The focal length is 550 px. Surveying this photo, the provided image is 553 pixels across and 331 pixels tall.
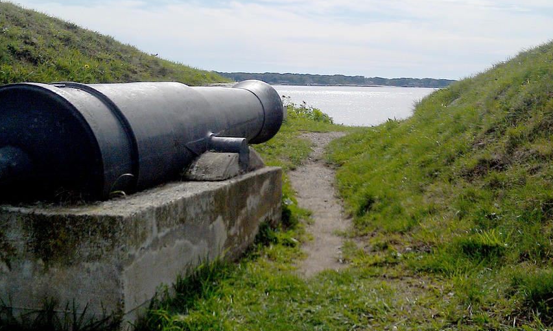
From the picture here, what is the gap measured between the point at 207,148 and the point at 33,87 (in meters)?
1.59

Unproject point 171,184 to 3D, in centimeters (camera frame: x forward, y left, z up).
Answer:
(400, 76, -14)

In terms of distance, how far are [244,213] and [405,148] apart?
13.1ft

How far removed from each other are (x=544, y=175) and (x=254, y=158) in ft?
8.59

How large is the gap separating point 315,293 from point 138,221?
4.92 feet

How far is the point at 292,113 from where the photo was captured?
16363mm

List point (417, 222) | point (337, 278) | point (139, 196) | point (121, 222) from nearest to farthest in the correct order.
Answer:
point (121, 222) → point (139, 196) → point (337, 278) → point (417, 222)

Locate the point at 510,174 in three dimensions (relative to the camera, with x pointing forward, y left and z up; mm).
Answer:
(5211, -2243, -84)

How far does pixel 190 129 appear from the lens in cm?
432

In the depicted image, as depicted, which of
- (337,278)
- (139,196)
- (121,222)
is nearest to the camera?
(121,222)

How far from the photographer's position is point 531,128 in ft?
18.7

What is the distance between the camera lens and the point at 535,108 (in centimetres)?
605

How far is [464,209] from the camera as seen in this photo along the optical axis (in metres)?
5.11

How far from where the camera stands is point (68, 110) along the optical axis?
3228 millimetres

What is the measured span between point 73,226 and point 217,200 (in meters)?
1.27

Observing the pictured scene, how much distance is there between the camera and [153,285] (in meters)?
3.30

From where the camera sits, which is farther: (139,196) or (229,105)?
(229,105)

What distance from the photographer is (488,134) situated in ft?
20.9

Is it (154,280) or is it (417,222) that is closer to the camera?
(154,280)

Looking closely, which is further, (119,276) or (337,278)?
(337,278)

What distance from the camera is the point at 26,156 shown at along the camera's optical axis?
10.7 feet

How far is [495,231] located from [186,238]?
251 centimetres

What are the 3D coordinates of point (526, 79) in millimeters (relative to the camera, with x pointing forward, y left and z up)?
(7143, -3284, 1130)
